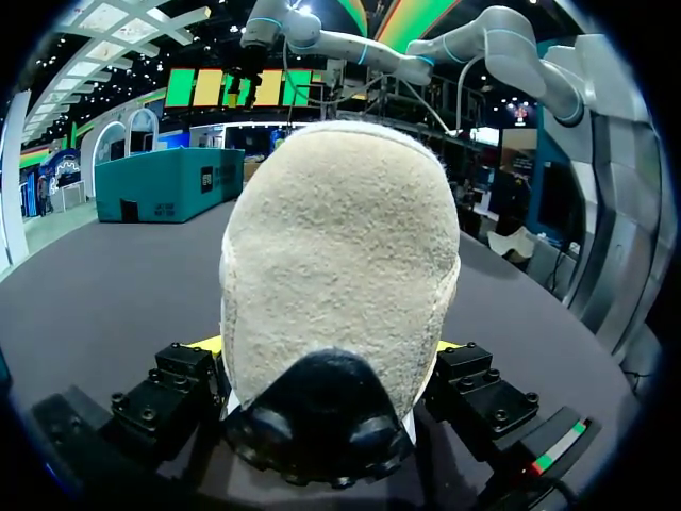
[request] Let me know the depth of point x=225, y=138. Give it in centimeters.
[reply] 412.2cm
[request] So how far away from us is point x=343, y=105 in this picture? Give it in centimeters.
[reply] 216.3cm
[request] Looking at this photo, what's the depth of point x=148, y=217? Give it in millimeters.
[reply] 329mm
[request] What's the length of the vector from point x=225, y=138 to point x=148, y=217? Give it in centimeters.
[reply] 498.3cm
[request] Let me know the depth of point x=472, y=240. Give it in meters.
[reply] 0.424m
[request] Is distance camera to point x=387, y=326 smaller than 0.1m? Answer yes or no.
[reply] Yes
